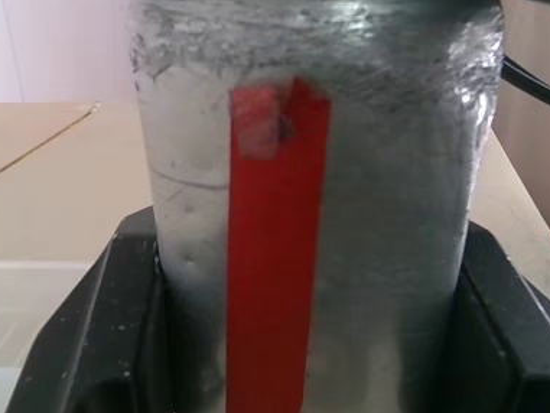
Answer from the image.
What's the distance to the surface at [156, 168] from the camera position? 6.6cm
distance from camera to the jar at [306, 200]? 6.0cm
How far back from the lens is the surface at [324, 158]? 5.9cm
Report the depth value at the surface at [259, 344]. 6.7cm
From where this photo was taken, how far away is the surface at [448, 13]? 5.8cm
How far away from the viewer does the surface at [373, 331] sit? 6.7cm
